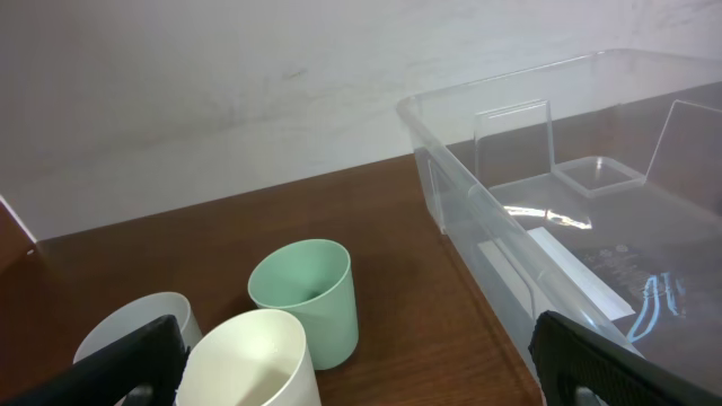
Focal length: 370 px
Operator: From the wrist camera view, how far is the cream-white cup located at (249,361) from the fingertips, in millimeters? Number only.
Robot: 191
